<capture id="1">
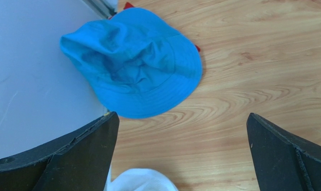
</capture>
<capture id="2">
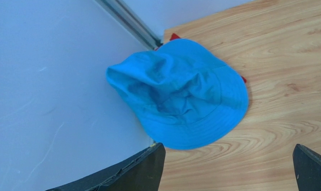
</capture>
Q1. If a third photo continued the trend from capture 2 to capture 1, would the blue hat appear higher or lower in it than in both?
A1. higher

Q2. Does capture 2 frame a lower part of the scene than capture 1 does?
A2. no

